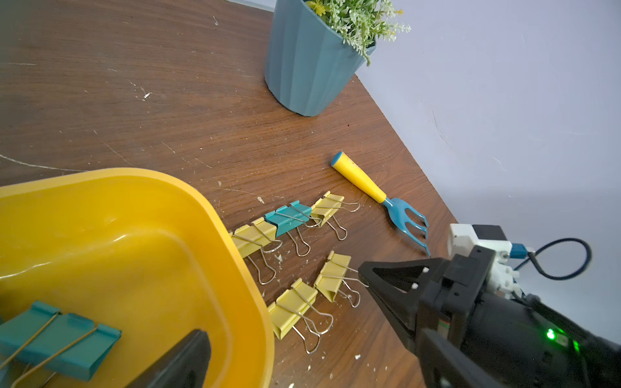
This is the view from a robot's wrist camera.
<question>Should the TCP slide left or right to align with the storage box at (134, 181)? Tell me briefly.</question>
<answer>Left, judging by the image.</answer>
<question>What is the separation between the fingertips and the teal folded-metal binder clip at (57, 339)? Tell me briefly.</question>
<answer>About 15.6 centimetres.</answer>
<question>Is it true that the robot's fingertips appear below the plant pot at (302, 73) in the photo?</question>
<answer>Yes.</answer>
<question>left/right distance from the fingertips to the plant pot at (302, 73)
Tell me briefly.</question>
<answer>From here, 1.0 centimetres left.</answer>
